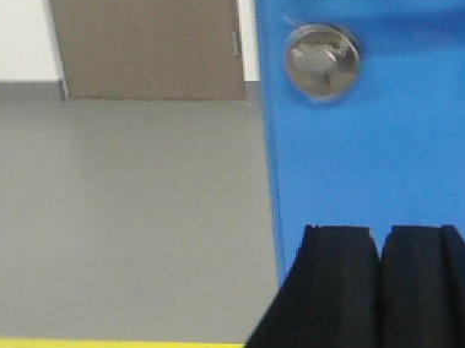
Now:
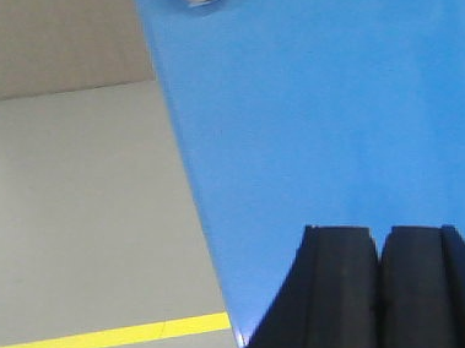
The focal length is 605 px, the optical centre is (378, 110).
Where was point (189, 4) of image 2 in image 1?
[310, 99]
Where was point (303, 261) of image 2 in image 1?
on the gripper
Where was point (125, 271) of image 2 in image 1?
[177, 285]
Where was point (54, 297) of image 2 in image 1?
[109, 299]
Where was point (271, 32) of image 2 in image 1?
[376, 131]
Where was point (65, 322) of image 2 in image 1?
[116, 326]
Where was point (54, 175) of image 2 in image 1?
[125, 180]
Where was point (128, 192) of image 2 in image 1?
[190, 208]
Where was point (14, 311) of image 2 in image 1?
[70, 307]
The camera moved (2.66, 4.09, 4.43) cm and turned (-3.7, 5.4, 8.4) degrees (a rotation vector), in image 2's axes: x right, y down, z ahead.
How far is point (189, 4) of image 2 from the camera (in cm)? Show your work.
In image 1: (310, 99)
Lens distortion: small
Corrected for the turn = (310, 99) rotated by (3.7, -5.4, -8.4) degrees = (248, 74)
Shift in y = 74 - 4 = 70 px
Pixels from centre = 74 - 110 = -36 px
Depth = (focal length * move down - pixels from centre * move ahead) / shift = (605 * 4.09 - (-36) * 4.43) / 70 = (2474.45 - (-159.48)) / 70 = 2633.93 / 70 = 37.6 cm
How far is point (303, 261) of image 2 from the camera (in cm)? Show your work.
In image 1: it moves with the camera, so can't triangulate
Depth ≈ 9.9 cm
